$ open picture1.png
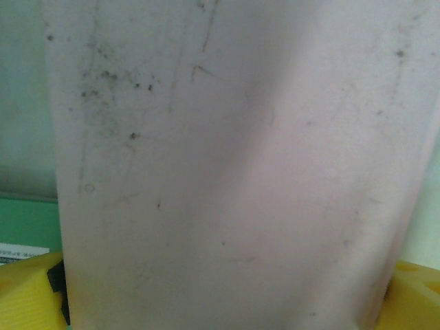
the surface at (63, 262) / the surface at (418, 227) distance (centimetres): 11.6
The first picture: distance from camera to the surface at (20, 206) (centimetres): 9.0
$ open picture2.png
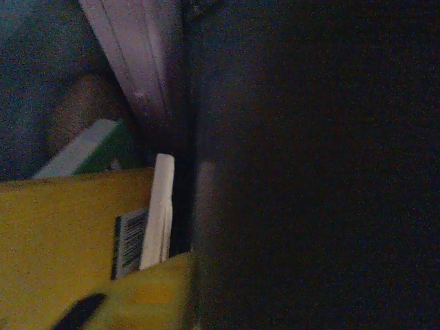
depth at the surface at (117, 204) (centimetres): 11.5
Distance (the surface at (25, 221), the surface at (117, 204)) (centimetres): 4.1
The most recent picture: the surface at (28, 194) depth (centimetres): 7.6
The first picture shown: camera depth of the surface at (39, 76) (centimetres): 9.0
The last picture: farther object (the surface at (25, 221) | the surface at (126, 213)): surface at (126, 213)
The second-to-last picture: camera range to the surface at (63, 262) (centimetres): 8.2
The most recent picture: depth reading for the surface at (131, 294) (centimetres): 6.6
